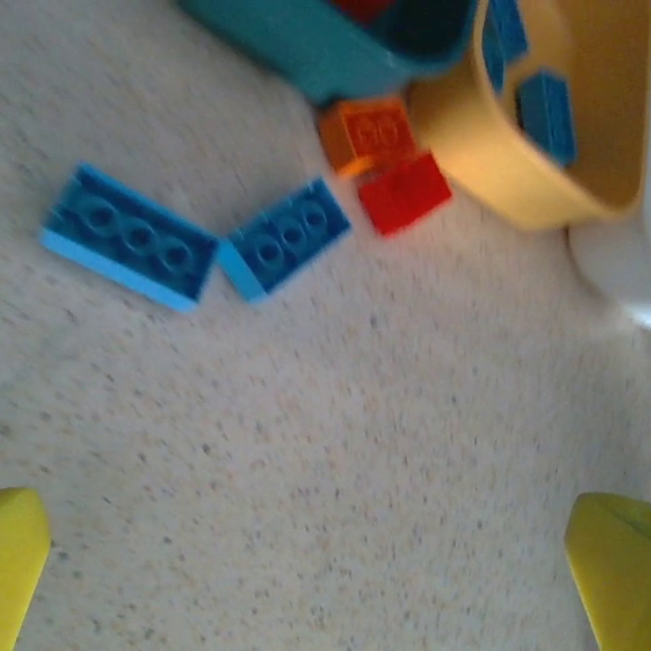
**How far is the red lego at pixel 404,193 from the end of the gripper fingers?**
8.9 in

**To center the orange lego at pixel 364,132 on the gripper's axis, what sideways and vertical motion is required?**
1.2 in to the right; 1.4 in up

**The orange lego at pixel 364,132 is how far from the camera?**
11.2 in

